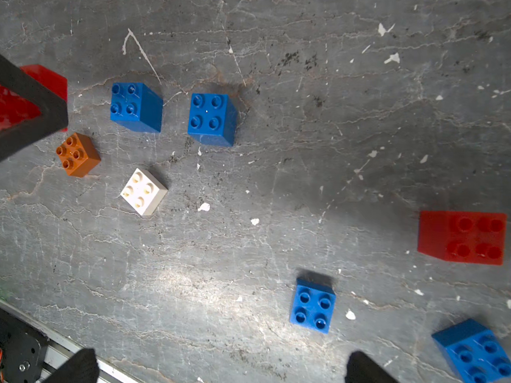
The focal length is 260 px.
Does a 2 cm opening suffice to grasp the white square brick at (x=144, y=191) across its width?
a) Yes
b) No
b
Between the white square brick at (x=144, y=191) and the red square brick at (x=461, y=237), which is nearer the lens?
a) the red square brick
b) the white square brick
a
